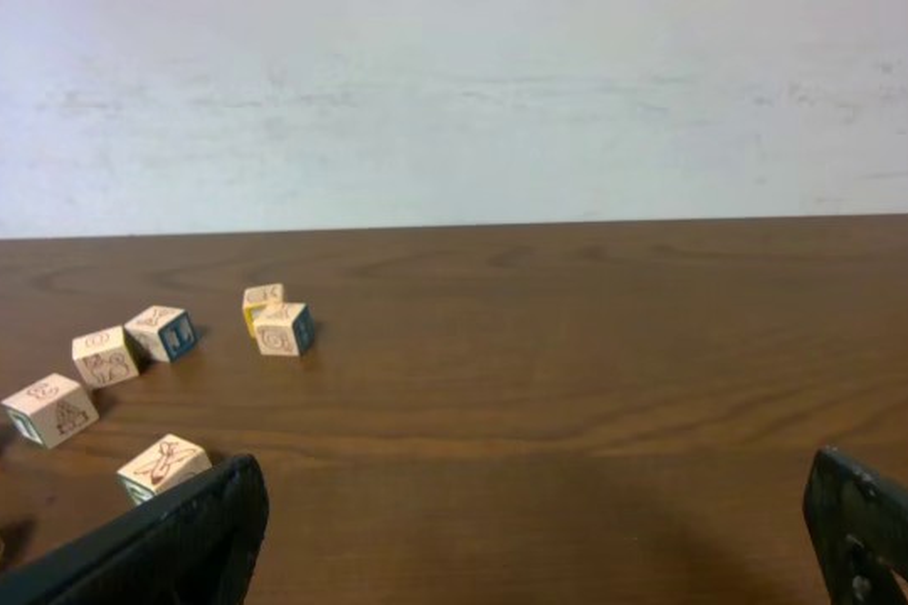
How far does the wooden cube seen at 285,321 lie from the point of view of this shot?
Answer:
Approx. 39.1 centimetres
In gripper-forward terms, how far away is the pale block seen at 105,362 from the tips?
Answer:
Approx. 24.3 centimetres
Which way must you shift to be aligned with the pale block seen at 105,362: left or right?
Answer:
Left
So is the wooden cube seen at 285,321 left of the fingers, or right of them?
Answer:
Left
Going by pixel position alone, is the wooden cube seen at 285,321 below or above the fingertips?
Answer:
Above
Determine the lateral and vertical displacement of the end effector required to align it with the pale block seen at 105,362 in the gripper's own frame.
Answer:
28.7 centimetres left, then 12.0 centimetres down
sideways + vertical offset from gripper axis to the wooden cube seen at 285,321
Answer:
17.4 centimetres left, then 10.5 centimetres down
